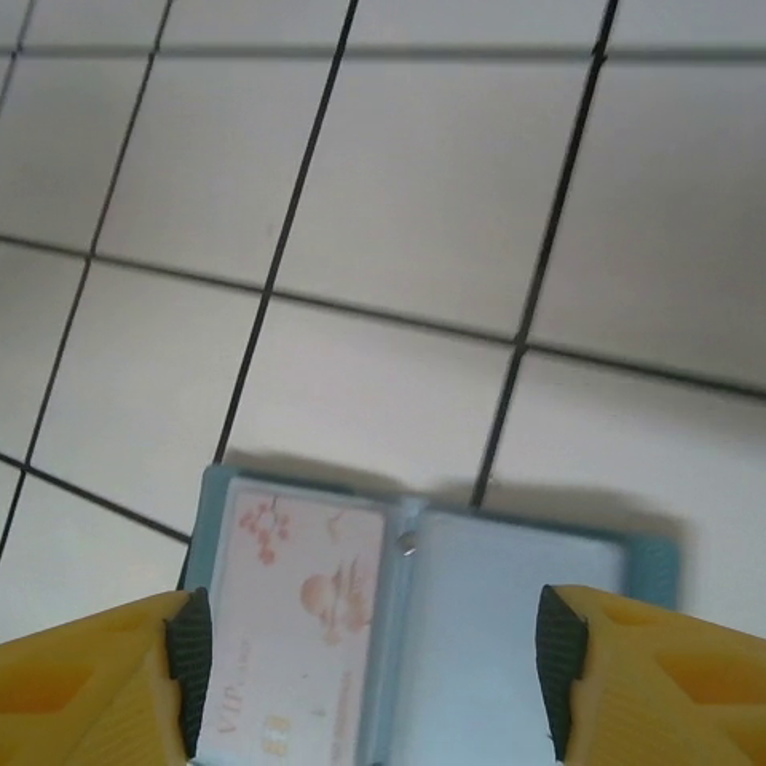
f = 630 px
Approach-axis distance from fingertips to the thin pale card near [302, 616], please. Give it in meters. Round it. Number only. 0.08
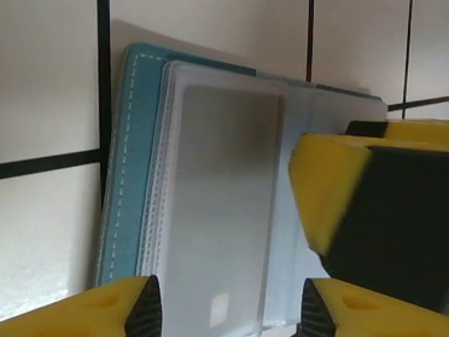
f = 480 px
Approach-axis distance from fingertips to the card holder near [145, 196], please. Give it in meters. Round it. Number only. 0.04
